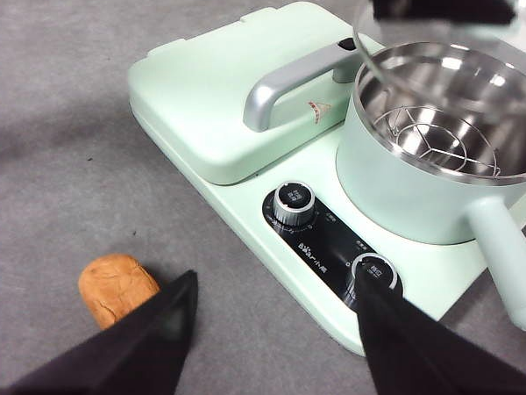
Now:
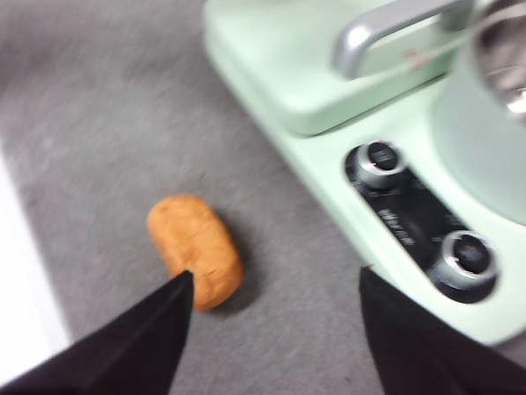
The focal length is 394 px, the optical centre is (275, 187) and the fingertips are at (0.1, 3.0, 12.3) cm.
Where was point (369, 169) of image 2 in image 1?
[286, 209]
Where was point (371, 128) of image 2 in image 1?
[286, 172]
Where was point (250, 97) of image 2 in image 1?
[175, 154]
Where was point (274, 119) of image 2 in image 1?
[199, 172]
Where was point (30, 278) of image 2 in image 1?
out of view
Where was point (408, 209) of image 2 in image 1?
[322, 240]
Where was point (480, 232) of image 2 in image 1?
[382, 252]
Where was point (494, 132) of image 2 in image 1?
[382, 166]
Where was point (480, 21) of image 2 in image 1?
[364, 74]
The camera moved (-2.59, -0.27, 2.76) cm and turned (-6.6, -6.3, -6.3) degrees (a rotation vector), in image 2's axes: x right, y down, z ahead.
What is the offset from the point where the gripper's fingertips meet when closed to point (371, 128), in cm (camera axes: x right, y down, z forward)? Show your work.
In image 1: (286, 172)
Lens distortion: small
Without the rotation = (286, 172) rotated by (6.6, 6.3, 6.3) degrees = (334, 130)
Shift in x = 334 - 371 = -37 px
Pixels from centre = 334 - 275 = 59 px
Depth = (focal length * move right - pixels from centre * move ahead) / shift = (394 * (-2.59) - 59 * 2.76) / (-37) = (-1020.46 - 162.84) / (-37) = -1183.3 / (-37) = 32.0 cm
Right of the camera = (x - centre x) * depth / focal length = (371 - 275) * 32.0 / 394 = 7.8 cm
Down from the camera = (y - centre y) * depth / focal length = (128 - 187) * 32.0 / 394 = -4.8 cm
Offset = (right, down, depth) - fingertips = (7.8, -4.8, 32.0) - (0.1, 3.0, 12.3) = (7.7, -7.8, 19.7) cm
Is that point where the fingertips would close? no
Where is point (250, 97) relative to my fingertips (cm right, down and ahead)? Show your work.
In image 1: (175, 154)
Lens distortion: small
Without the rotation = (175, 154) rotated by (6.6, 6.3, 6.3) degrees = (225, 100)
Shift in x = 225 - 250 = -25 px
Pixels from centre = 225 - 275 = -50 px
Depth = (focal length * move right - pixels from centre * move ahead) / shift = (394 * (-2.59) - (-50) * 2.76) / (-25) = (-1020.46 - (-138)) / (-25) = -882.46 / (-25) = 35.3 cm
Right of the camera = (x - centre x) * depth / focal length = (250 - 275) * 35.3 / 394 = -2.2 cm
Down from the camera = (y - centre y) * depth / focal length = (97 - 187) * 35.3 / 394 = -8.1 cm
Offset = (right, down, depth) - fingertips = (-2.2, -8.1, 35.3) - (0.1, 3.0, 12.3) = (-2.3, -11.1, 23.0) cm
Is that point where the fingertips would close? no
